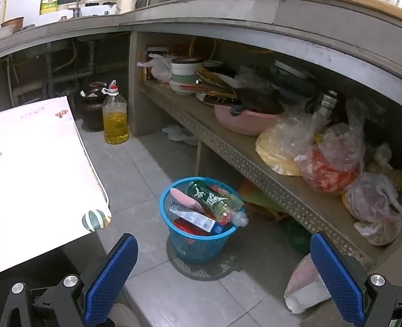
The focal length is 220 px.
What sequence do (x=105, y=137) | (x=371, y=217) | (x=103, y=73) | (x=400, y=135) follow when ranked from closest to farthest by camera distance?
(x=371, y=217)
(x=400, y=135)
(x=105, y=137)
(x=103, y=73)

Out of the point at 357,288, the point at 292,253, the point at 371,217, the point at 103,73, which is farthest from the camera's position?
the point at 103,73

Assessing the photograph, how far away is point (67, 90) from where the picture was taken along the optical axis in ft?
4.388

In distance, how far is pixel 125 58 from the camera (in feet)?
4.875

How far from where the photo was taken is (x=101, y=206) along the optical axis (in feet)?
0.823

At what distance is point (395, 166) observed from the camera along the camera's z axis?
0.534 meters

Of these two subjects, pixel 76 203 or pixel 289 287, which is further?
pixel 289 287

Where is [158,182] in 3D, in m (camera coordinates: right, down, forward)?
(-0.206, 0.088, 1.005)

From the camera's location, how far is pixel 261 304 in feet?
1.880

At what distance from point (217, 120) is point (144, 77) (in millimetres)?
621

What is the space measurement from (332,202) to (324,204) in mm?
30

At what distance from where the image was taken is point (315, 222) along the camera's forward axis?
0.437 m

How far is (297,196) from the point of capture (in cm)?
47.5

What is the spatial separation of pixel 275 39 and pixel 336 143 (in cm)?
25.5

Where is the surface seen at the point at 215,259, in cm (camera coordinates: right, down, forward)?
(4.6, 34.3, 71.2)

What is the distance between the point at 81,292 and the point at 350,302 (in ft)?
0.345

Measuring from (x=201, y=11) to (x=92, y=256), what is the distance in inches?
32.15

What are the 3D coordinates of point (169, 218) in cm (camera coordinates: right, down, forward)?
(-9.6, 16.4, 62.7)

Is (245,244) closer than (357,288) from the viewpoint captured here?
No

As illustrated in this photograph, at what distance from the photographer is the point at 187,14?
1.626 ft

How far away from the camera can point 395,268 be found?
230mm

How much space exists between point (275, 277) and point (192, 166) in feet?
2.253
